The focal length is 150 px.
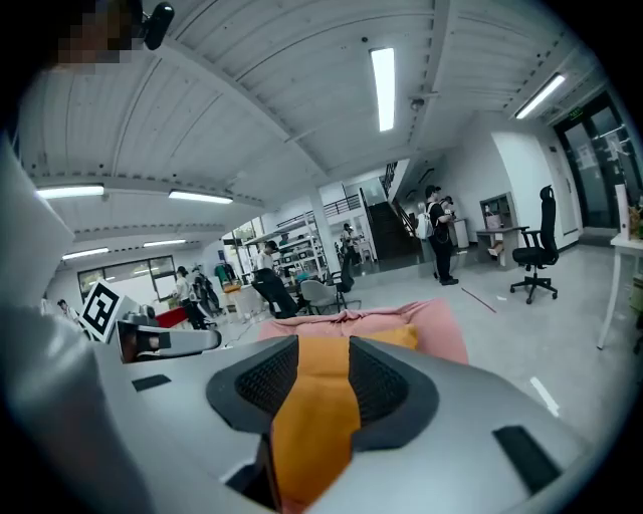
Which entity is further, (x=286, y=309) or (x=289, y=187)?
(x=289, y=187)

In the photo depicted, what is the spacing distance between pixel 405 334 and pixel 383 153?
143.67 inches

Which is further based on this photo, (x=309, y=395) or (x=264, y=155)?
(x=264, y=155)

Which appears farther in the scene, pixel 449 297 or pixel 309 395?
pixel 449 297

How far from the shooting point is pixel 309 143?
211.6 cm

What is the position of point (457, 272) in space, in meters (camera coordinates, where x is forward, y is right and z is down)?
(2.428, 2.720, 0.217)

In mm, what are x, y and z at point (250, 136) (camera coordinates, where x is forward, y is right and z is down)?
(1602, -966, -1716)

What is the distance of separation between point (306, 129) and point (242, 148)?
0.981m

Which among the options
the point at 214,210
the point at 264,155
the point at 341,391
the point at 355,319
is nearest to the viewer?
the point at 341,391

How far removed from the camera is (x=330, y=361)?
0.326m

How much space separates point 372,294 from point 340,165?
2894 mm

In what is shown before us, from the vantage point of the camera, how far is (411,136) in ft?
7.223

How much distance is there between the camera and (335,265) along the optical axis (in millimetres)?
3480

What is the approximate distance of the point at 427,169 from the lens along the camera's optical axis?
3.470 m

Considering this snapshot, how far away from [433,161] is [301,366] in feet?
17.576

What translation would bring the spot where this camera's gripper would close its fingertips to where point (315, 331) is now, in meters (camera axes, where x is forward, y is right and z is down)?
(0.366, -0.011, 0.178)

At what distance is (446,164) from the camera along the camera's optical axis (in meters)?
2.842

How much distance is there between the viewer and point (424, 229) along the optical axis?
2.165m

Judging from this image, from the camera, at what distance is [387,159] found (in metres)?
2.725

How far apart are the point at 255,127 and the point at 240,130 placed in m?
0.196

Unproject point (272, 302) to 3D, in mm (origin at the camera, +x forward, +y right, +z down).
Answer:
(2017, -679, 572)

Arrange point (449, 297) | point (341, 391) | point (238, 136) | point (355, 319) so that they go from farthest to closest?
point (449, 297)
point (238, 136)
point (355, 319)
point (341, 391)

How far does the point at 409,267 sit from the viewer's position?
3.053 meters

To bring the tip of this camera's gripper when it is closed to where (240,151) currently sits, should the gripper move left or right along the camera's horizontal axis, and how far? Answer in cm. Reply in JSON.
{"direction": "left", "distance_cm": 120.3}

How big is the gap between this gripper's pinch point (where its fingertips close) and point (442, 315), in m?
0.375

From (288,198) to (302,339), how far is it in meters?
3.752

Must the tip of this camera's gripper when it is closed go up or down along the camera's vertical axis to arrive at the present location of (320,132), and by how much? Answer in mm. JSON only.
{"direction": "up", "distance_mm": 2049}
